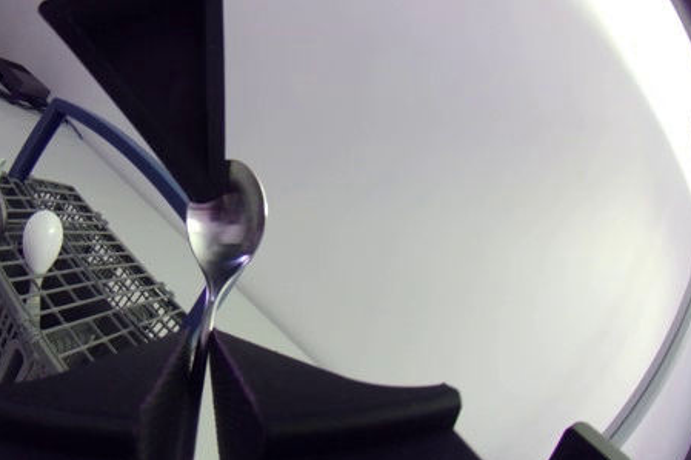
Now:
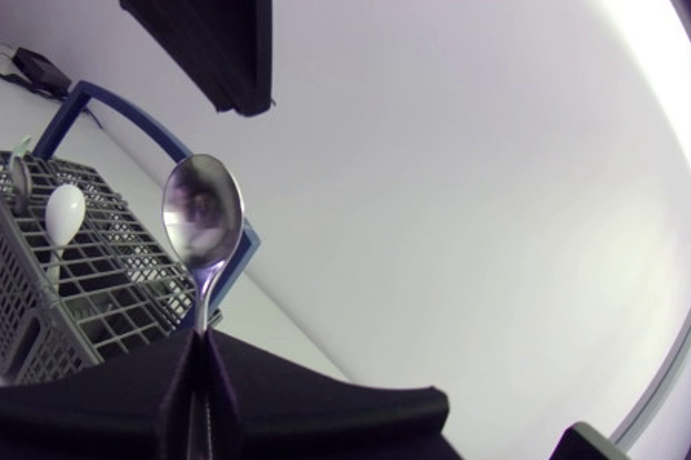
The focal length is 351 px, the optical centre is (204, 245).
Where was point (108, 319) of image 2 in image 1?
[90, 350]
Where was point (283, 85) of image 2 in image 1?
[267, 89]
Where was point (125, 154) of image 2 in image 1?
[106, 164]
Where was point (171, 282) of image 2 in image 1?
[155, 304]
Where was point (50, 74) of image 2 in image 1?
[28, 84]
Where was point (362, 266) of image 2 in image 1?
[348, 271]
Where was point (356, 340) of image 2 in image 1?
[344, 345]
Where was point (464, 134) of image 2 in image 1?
[448, 135]
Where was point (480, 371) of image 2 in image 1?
[471, 370]
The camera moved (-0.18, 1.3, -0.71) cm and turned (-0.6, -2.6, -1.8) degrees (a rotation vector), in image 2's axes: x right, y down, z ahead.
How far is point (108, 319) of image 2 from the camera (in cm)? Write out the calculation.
In image 1: (90, 350)
Lens distortion: too large to triangulate
Depth ≈ 20.5 cm
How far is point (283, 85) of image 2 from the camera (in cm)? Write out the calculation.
In image 1: (267, 89)
Lens distortion: too large to triangulate
Depth ≈ 70.8 cm
